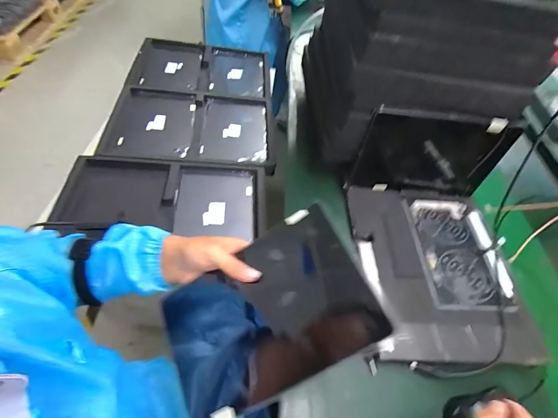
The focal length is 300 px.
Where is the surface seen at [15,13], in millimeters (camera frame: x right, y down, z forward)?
(-1347, -1000, 1546)

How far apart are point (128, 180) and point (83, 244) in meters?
0.309

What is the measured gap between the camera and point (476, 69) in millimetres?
458

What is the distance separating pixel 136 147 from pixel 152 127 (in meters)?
0.080

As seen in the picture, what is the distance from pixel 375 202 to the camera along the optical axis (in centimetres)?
57.4

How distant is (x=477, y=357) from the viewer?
428mm

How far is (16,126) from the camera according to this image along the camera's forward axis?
4.674 feet

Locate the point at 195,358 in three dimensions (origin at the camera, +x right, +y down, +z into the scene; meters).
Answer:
(-0.121, 0.219, 0.442)

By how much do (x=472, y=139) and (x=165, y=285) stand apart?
2.302ft

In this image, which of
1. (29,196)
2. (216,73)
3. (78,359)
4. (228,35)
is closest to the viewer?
(78,359)

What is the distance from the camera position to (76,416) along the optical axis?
274mm

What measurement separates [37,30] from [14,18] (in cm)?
14.0

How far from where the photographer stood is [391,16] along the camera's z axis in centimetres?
39.1

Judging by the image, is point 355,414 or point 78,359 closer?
point 78,359

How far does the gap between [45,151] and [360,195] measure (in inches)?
62.32

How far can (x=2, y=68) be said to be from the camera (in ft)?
4.796

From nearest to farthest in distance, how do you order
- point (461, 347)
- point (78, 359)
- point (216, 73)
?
point (78, 359) < point (461, 347) < point (216, 73)

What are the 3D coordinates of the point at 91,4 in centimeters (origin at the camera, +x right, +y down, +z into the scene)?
(-122.6, -133.9, 197.7)

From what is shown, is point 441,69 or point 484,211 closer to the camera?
point 441,69

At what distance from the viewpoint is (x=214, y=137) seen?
78.9 centimetres

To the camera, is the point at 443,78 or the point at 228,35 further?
the point at 228,35

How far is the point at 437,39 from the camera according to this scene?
42.3cm

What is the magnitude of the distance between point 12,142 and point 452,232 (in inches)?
70.52
